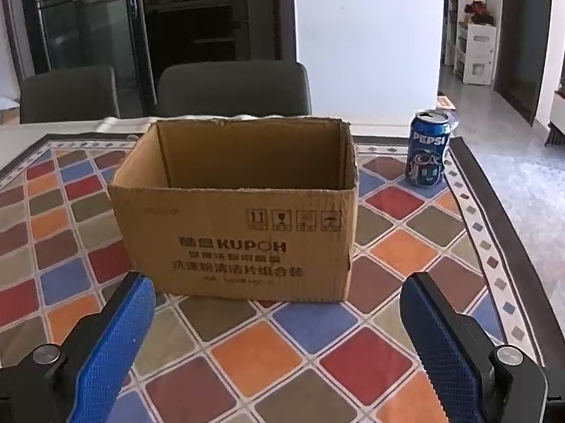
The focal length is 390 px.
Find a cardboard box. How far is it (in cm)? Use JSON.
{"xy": [238, 214], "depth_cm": 33.2}
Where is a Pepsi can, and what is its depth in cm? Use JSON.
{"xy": [429, 149], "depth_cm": 53.8}
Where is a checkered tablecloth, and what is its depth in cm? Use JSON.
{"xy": [272, 414], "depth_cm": 28.3}
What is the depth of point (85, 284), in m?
0.423
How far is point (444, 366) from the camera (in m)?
0.080
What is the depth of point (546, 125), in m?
2.251
